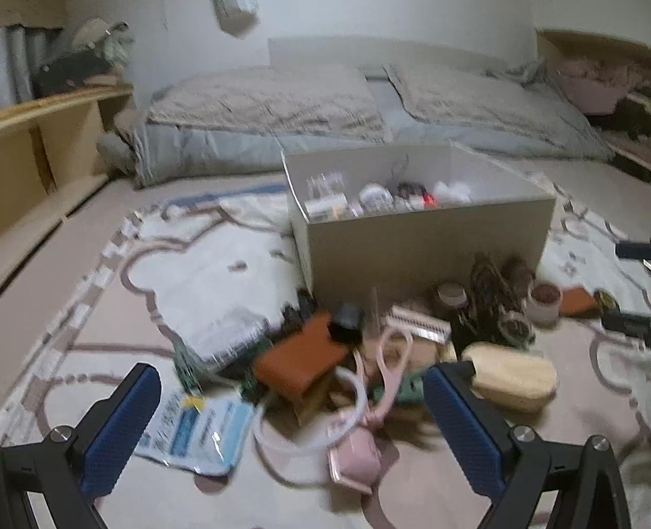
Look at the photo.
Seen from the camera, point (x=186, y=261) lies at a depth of 407 millimetres.
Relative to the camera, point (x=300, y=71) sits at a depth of 950 millimetres.
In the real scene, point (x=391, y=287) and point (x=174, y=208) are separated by 402 millimetres, point to point.
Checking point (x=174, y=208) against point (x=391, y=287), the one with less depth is point (x=391, y=287).
